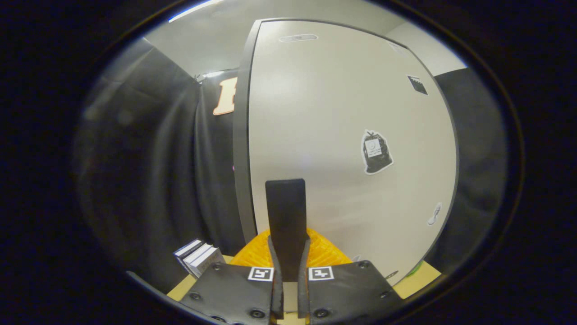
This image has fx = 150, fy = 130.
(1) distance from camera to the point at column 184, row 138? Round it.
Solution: Estimated at 69cm.
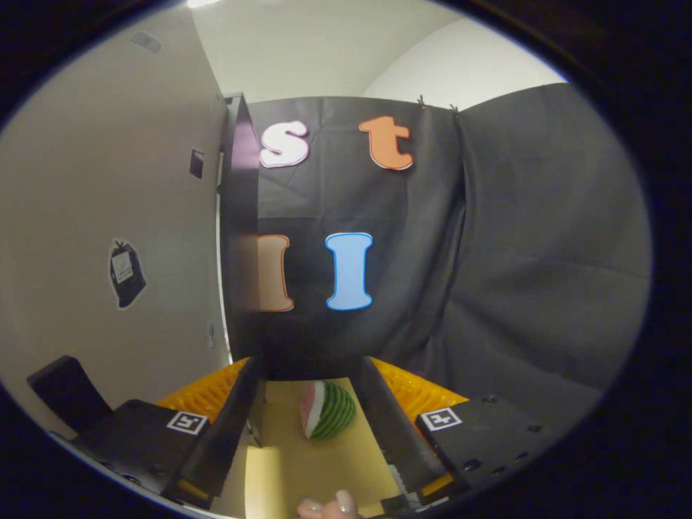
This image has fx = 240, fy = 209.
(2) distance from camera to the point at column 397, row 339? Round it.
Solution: Estimated at 89cm.
